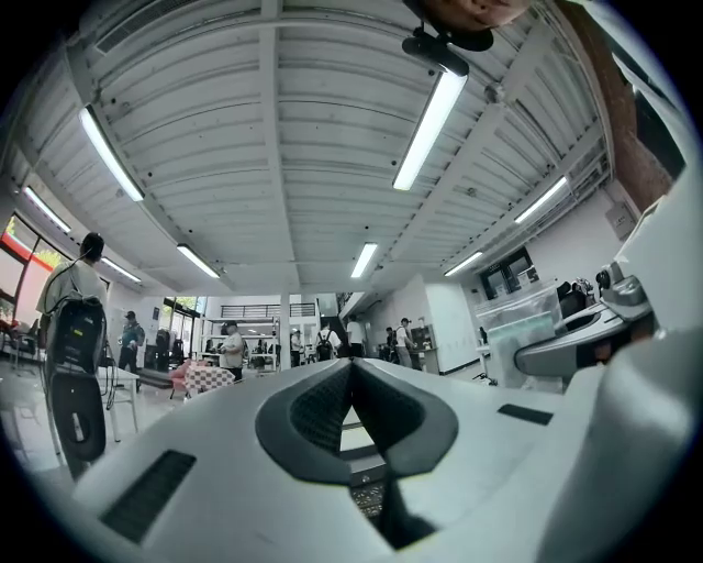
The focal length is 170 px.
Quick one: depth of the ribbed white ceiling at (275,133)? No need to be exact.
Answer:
Approx. 106 centimeters
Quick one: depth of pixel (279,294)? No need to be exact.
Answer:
Approx. 436 centimeters
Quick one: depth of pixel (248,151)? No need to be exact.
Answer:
Approx. 128 centimeters
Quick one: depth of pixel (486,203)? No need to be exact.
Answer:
Approx. 227 centimeters
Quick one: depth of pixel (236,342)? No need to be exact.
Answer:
Approx. 264 centimeters
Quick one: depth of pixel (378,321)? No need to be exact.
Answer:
Approx. 603 centimeters
